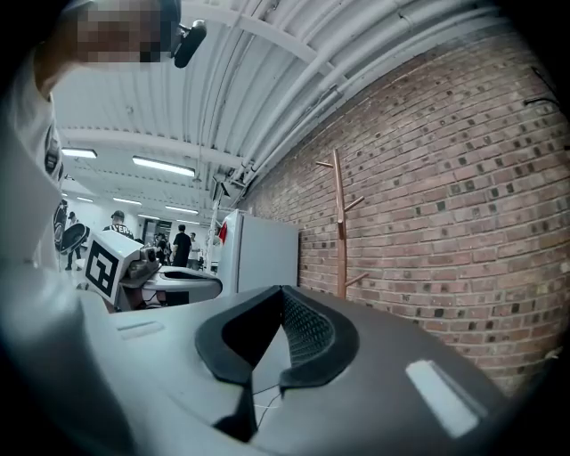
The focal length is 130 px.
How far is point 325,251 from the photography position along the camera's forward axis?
36.72 inches

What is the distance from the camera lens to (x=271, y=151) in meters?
1.564

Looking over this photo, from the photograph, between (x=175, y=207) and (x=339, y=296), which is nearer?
(x=339, y=296)

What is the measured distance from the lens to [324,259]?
92.7 centimetres

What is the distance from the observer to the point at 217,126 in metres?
1.563

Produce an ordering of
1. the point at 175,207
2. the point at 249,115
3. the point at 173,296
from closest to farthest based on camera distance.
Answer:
the point at 173,296 → the point at 249,115 → the point at 175,207

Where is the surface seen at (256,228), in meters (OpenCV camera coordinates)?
(-0.195, 0.021, 0.908)

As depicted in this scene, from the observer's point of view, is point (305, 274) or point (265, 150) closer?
point (305, 274)

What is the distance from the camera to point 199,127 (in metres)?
1.535

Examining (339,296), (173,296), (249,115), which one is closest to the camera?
(173,296)

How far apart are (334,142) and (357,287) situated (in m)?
1.092

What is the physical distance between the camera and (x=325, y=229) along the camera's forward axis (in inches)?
37.80

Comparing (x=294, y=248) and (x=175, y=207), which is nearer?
(x=294, y=248)

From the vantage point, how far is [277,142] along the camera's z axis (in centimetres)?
139.2

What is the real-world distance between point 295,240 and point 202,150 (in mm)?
2153

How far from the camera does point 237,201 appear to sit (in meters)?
3.318

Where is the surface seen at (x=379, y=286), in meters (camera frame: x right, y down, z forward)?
(0.492, 0.318, 0.579)

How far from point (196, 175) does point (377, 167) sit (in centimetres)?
281.8

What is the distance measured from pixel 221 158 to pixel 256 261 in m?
2.043

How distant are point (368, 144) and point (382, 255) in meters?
0.694

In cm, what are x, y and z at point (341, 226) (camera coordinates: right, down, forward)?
(18.6, 0.4, 42.4)

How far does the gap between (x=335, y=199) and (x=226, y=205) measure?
335.5 cm

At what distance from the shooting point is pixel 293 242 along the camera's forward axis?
1.072 metres
